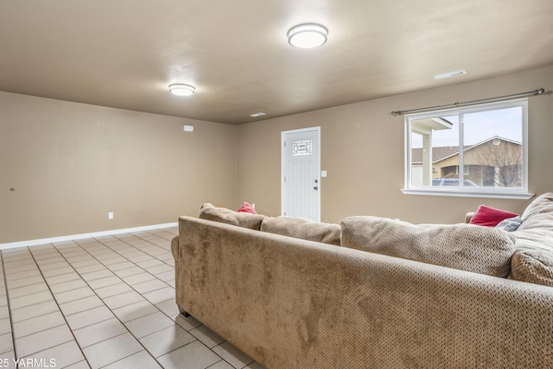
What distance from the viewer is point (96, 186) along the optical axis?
4925mm

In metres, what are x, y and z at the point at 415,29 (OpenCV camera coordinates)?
(1.14, -1.27, 2.37)

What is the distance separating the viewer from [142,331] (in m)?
2.04

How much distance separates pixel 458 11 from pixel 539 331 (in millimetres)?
2195

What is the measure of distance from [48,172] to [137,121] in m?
1.70

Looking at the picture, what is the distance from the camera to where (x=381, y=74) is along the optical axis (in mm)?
3430

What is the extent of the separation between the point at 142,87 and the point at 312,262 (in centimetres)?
360

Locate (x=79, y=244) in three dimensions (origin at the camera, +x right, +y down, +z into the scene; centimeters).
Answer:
(-307, 94, 439)

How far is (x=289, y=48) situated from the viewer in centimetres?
269

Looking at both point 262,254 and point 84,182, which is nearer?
point 262,254

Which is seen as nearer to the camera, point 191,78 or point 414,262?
point 414,262

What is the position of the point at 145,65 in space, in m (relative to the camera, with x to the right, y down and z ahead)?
(-1.41, -1.28, 3.03)

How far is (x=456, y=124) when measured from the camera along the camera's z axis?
3.98 metres

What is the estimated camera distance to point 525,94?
3332 millimetres

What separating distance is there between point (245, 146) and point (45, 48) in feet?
14.8

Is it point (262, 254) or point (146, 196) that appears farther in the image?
point (146, 196)

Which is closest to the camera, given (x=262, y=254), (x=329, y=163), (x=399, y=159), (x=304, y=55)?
(x=262, y=254)

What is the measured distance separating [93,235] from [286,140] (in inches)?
158

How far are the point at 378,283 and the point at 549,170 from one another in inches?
135

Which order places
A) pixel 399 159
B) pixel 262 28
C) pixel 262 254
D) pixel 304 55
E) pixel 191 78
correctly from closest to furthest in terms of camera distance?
pixel 262 254
pixel 262 28
pixel 304 55
pixel 191 78
pixel 399 159

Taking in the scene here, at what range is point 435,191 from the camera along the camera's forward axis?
13.3 ft

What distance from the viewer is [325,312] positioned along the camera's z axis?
1.26 meters

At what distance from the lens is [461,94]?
12.5 feet
